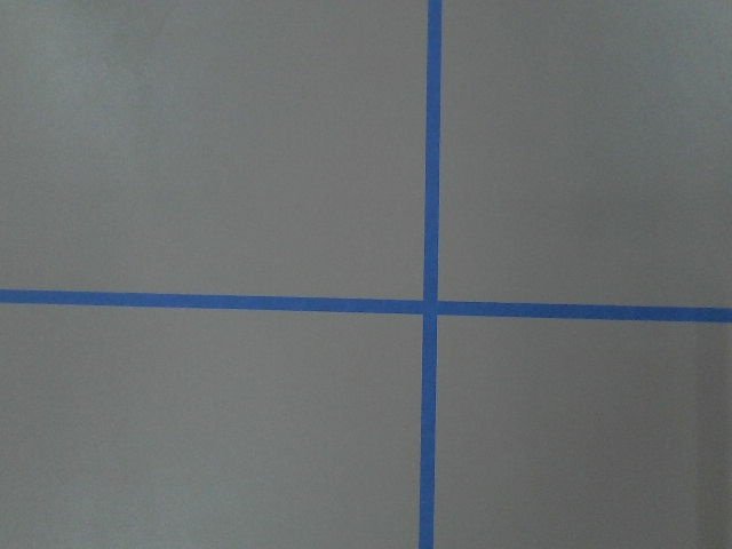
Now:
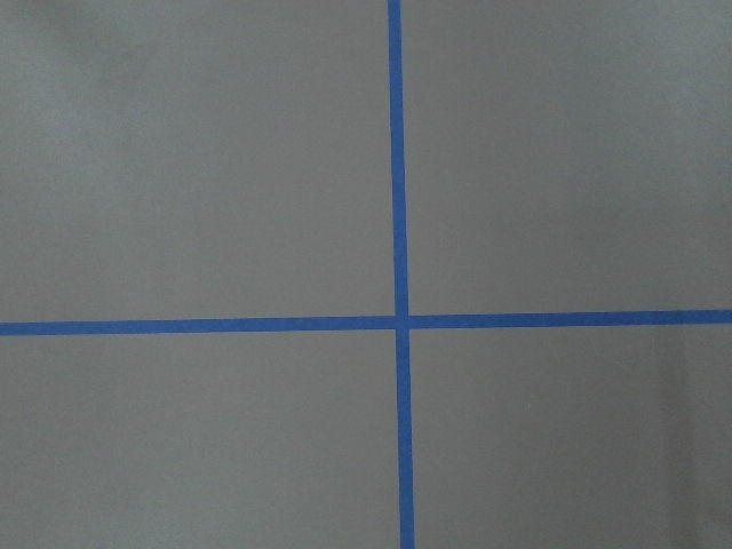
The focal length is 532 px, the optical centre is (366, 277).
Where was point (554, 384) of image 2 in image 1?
[585, 378]
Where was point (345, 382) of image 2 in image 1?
[368, 368]
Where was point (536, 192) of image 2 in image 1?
[577, 176]
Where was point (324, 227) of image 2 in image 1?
[351, 203]
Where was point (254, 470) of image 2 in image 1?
[270, 455]
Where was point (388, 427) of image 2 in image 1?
[411, 415]
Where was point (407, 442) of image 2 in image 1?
[430, 432]
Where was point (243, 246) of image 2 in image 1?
[264, 220]
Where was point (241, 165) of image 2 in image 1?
[266, 134]
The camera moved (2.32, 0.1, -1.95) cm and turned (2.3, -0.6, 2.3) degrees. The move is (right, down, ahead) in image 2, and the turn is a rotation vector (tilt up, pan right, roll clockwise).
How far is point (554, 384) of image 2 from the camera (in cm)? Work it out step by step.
In image 1: (585, 378)
Lens distortion: small
Corrected for the turn = (585, 378) rotated by (-2.3, 0.6, -2.3) degrees = (598, 392)
Disparity in x = 598 - 554 = 44 px
Pixels from centre = 598 - 366 = 232 px
Depth = (focal length * move right - pixels from centre * move ahead) / disparity = (532 * 2.32 - 232 * (-1.95)) / 44 = (1234.24 - (-452.4)) / 44 = 1686.64 / 44 = 38.3 cm
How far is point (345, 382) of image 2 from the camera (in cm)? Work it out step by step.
In image 1: (368, 368)
Lens distortion: small
Corrected for the turn = (368, 368) rotated by (-2.3, 0.6, -2.3) degrees = (378, 390)
Disparity in x = 378 - 345 = 33 px
Pixels from centre = 378 - 366 = 12 px
Depth = (focal length * move right - pixels from centre * move ahead) / disparity = (532 * 2.32 - 12 * (-1.95)) / 33 = (1234.24 - (-23.4)) / 33 = 1257.64 / 33 = 38.1 cm
